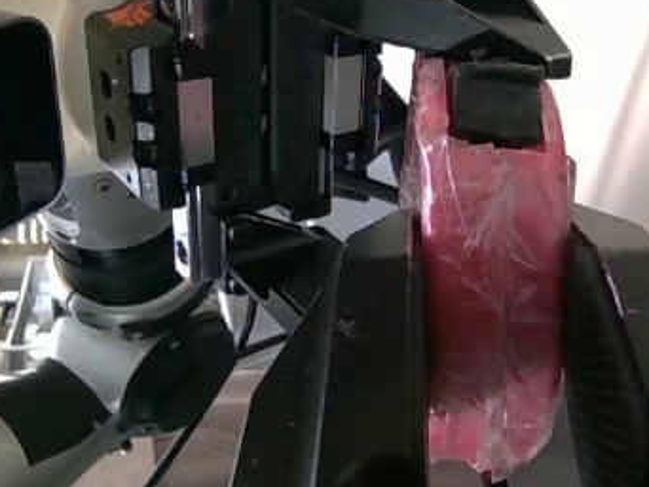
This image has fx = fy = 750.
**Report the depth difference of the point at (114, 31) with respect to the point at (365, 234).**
60 millimeters.

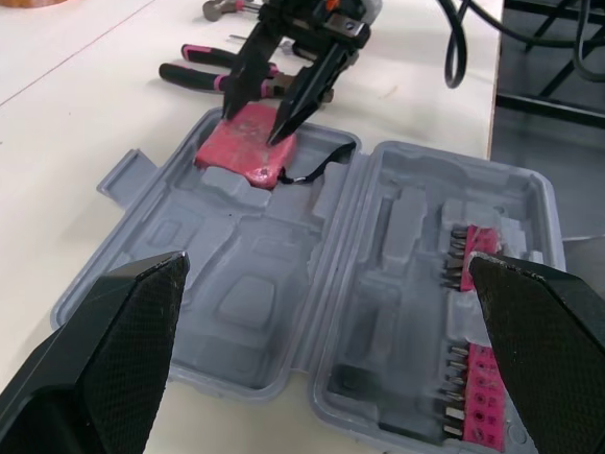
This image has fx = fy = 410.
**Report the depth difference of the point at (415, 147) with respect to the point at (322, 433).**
108 millimeters.

